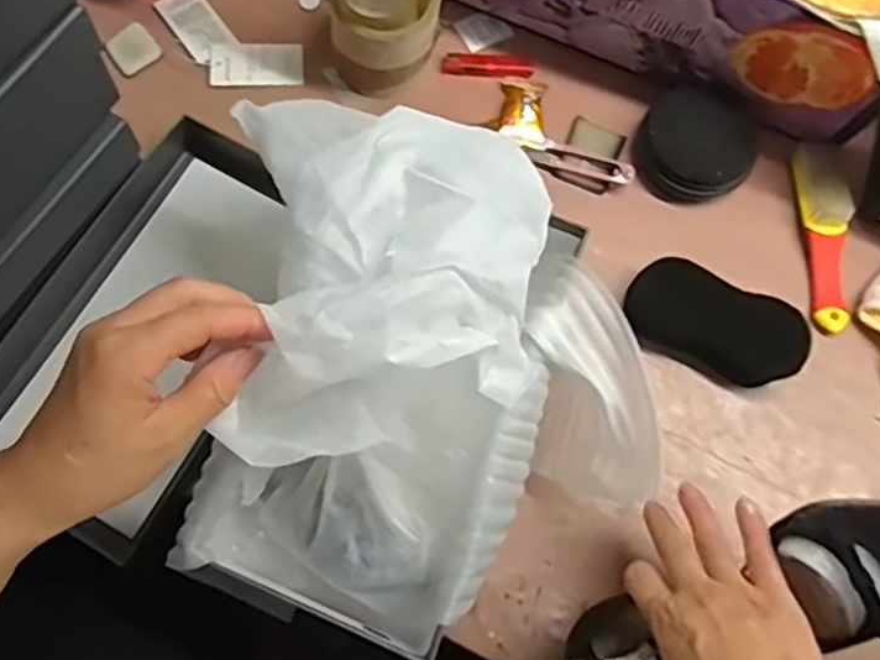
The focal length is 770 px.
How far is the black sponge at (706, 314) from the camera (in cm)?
58.4
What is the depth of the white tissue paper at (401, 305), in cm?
38.9
